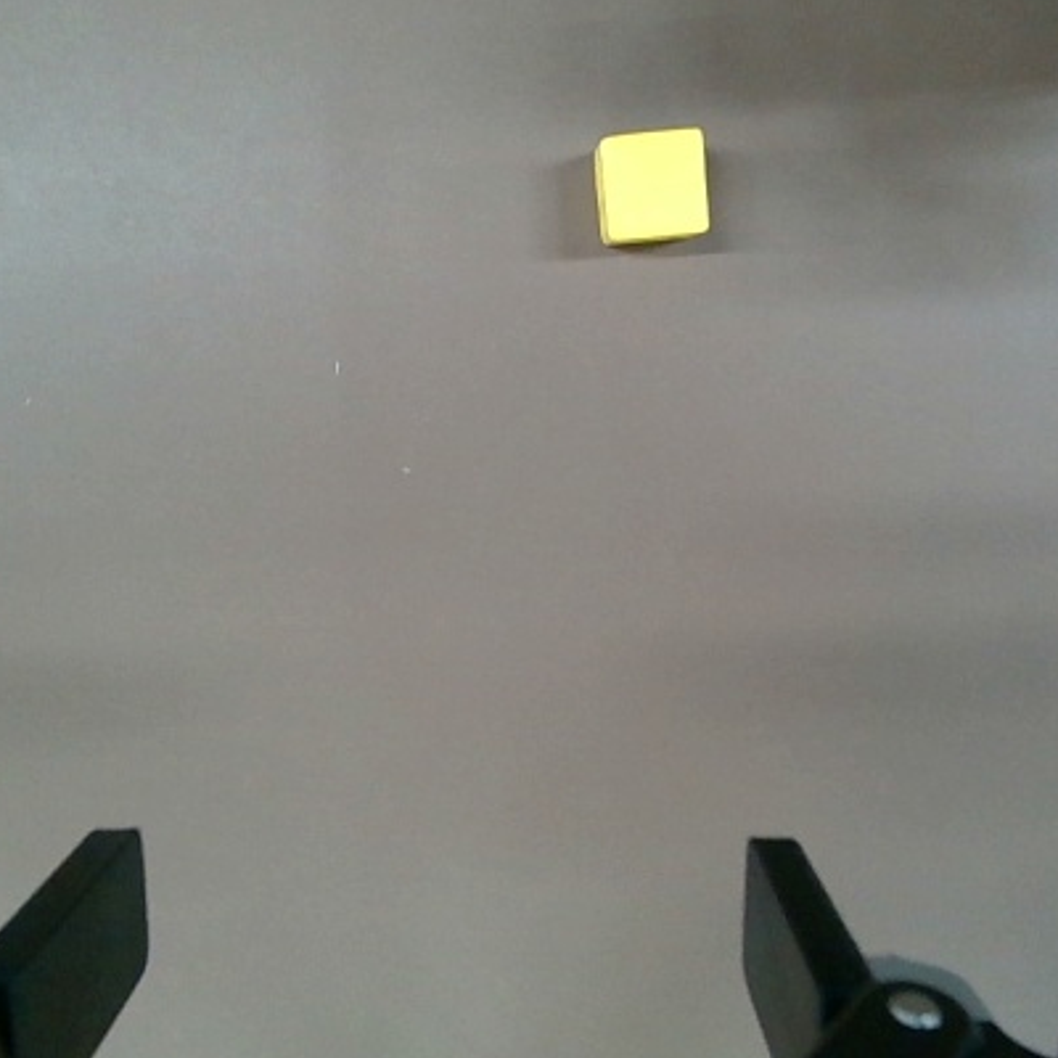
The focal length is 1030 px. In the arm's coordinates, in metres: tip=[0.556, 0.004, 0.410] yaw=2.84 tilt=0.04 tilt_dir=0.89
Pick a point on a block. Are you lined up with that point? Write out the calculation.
Block: pixel (649, 189)
Going straight down, the gripper lands at: (507, 484)
Error right in the image ≈ 0.071 m
Error up in the image ≈ 0.151 m
Image right, in the arm's axes = (cos(yaw), sin(yaw)) = (cos(2.84), sin(2.84)) = (-0.955, 0.297)
Image up, in the arm's axes = (-sin(yaw), cos(yaw)) = (-0.297, -0.955)
Move = error right × image right + error up × image up = 0.071 × (-0.955, 0.297) + 0.151 × (-0.297, -0.955) = (-0.113, -0.123) m
New position = tip + move = (0.556, 0.004) + (-0.113, -0.123) = (0.443, -0.119) m
Length of the move = √((-0.113)² + (-0.123)²) = 0.167 m
Lined up (within 0.02 m)? 0.167 ≥ 0.02, so no
